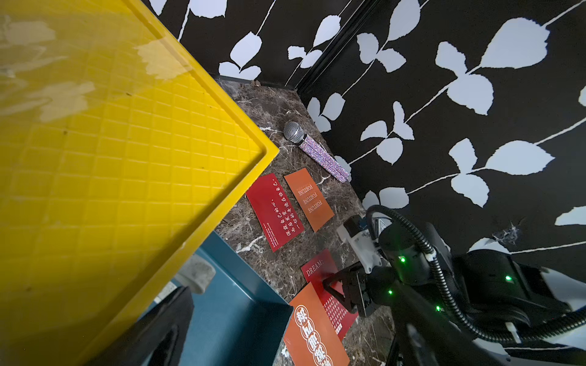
- How much distance separates the camera from the card at [281, 225] (inches)?
= 16.6
- What advance is still needed to bring the fingertips level with the red postcard at [320, 267] (inches)?
= 9.6
- do i go right to grab the red postcard at [320, 267]?
= yes
- Lateral shift needed to align the end effector with the card at [281, 225] (inches)? Positive means left.
= +0.5
